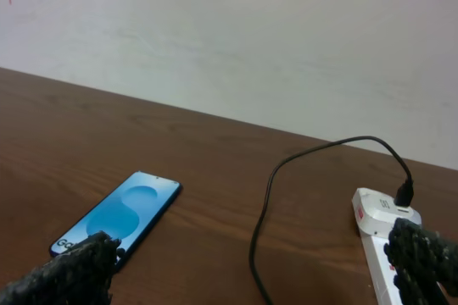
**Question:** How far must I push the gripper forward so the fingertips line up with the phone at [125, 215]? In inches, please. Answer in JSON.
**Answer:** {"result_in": 7.4}

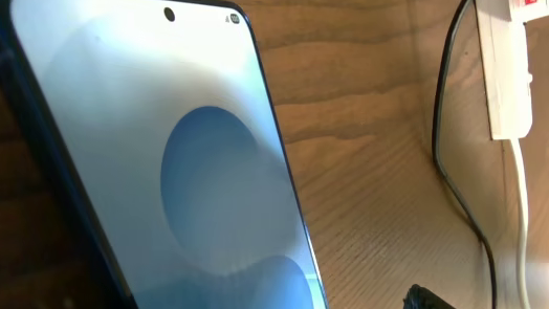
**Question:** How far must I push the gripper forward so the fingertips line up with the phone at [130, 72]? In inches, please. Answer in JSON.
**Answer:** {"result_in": 0.3}

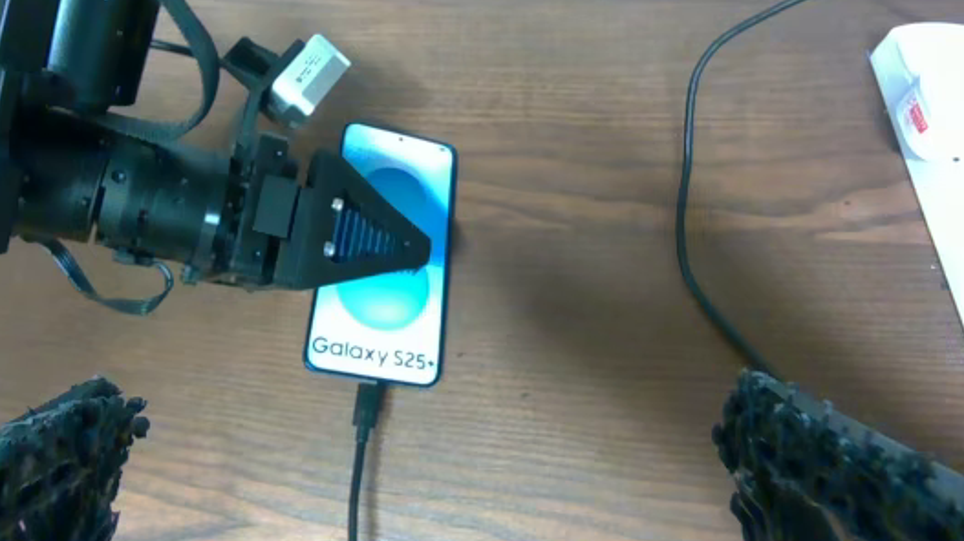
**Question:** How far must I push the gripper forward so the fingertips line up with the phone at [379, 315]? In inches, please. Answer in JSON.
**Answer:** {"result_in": 8.5}

